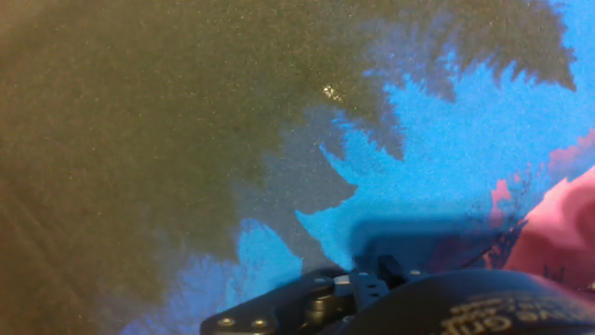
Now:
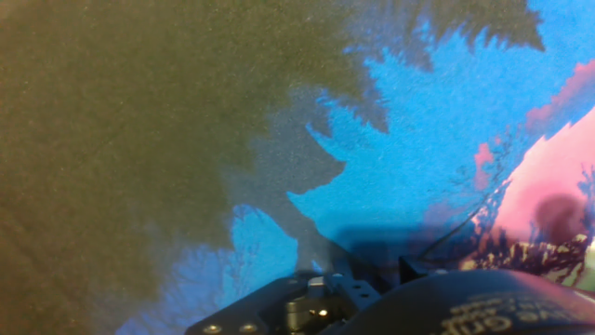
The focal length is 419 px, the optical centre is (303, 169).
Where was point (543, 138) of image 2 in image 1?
[565, 180]
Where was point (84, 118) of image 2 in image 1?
[102, 121]
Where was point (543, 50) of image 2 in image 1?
[574, 90]
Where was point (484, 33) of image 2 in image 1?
[513, 66]
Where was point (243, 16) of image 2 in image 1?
[265, 30]
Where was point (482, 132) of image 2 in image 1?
[500, 168]
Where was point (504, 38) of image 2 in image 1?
[533, 74]
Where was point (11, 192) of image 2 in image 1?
[29, 187]
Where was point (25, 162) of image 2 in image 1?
[44, 159]
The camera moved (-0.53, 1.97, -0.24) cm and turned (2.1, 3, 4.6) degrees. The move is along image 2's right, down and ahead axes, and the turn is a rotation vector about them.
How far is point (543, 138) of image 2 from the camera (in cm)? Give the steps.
In image 1: (565, 180)
Lens distortion: small
Without the rotation = (565, 180) rotated by (-2.1, -3, -4.6) degrees = (536, 175)
Shift in y = 175 - 138 = 37 px
Pixels from centre = 175 - 169 = 6 px
Depth = (focal length * move down - pixels from centre * move ahead) / shift = (419 * 1.97 - 6 * (-0.24)) / 37 = (825.43 - (-1.44)) / 37 = 826.87 / 37 = 22.3 cm
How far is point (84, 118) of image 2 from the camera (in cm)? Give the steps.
In image 1: (102, 121)
Lens distortion: small
Without the rotation = (102, 121) rotated by (-2.1, -3, -4.6) degrees = (72, 153)
Shift in y = 153 - 118 = 35 px
Pixels from centre = 153 - 169 = -16 px
Depth = (focal length * move down - pixels from centre * move ahead) / shift = (419 * 1.97 - (-16) * (-0.24)) / 35 = (825.43 - 3.84) / 35 = 821.59 / 35 = 23.5 cm
